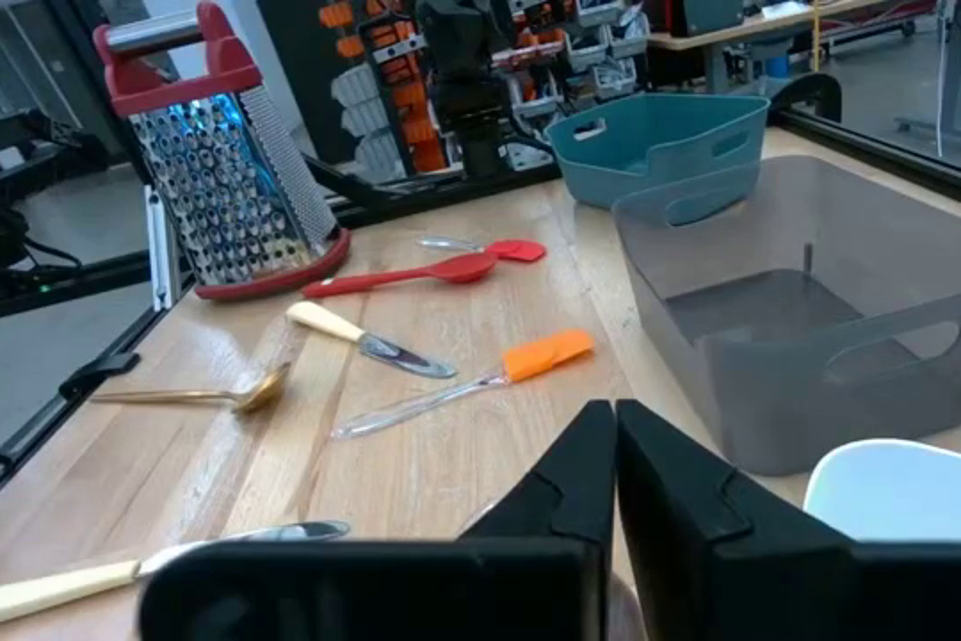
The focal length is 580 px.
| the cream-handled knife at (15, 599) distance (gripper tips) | 344 millimeters. |
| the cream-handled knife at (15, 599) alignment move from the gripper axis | 275 millimeters left / 169 millimeters down. |
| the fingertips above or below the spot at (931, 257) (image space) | Below. |
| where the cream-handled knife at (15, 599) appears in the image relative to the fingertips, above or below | Below. |
